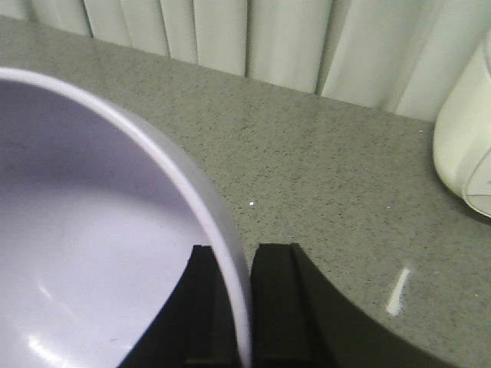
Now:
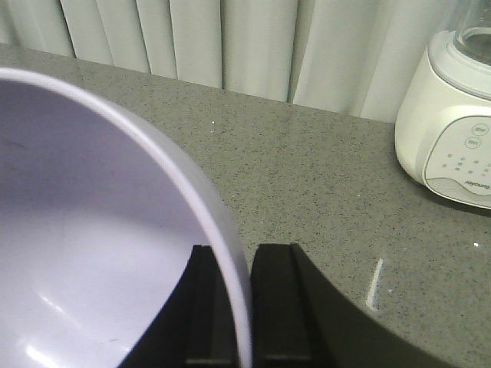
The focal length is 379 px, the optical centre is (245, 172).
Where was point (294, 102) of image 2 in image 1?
[324, 94]
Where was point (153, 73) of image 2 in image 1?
[172, 56]
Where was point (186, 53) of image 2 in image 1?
[207, 37]
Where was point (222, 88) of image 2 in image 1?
[245, 76]
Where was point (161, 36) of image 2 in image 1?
[181, 18]
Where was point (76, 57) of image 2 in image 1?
[93, 36]
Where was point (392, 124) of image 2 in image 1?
[431, 123]
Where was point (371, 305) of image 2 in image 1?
hidden
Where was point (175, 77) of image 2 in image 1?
[195, 62]
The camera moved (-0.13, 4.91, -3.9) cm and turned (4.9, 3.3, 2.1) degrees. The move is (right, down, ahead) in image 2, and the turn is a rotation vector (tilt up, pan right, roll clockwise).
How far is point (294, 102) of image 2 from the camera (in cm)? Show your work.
Match in image 1: (324, 94)
Lens distortion: small
Without the rotation = (324, 94) rotated by (-4.9, -3.3, -2.1) degrees = (298, 126)
Shift in y = 126 - 102 = 24 px
Pixels from centre = 126 - 172 = -46 px
Depth = (focal length · move down - pixels from centre · move ahead) / shift = (379 · 4.91 - (-46) · (-3.9)) / 24 = (1860.89 - 179.4) / 24 = 1681.49 / 24 = 70.1 cm
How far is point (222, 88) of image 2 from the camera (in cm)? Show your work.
Match in image 1: (245, 76)
Lens distortion: small
Without the rotation = (245, 76) rotated by (-4.9, -3.3, -2.1) degrees = (220, 110)
Shift in y = 110 - 88 = 22 px
Pixels from centre = 110 - 172 = -62 px
Depth = (focal length · move down - pixels from centre · move ahead) / shift = (379 · 4.91 - (-62) · (-3.9)) / 22 = (1860.89 - 241.8) / 22 = 1619.09 / 22 = 73.6 cm
